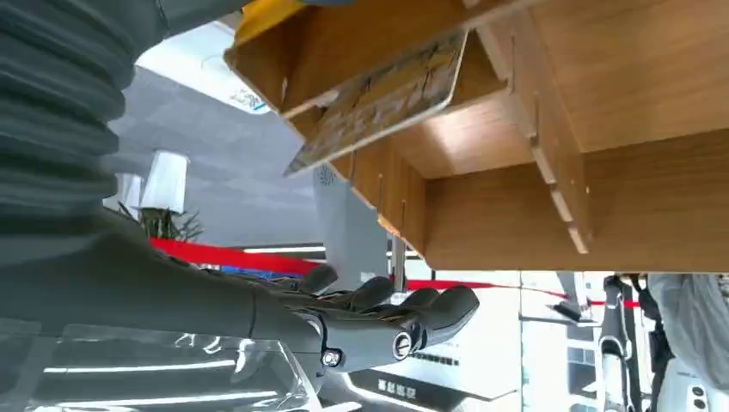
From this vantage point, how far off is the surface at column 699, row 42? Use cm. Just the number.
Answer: 13.2
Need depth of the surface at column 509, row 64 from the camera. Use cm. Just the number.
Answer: 11.7
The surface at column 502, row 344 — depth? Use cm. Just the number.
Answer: 516.2
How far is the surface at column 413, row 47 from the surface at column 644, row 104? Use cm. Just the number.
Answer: 11.2
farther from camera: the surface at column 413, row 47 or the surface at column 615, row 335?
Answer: surface at column 615, row 335
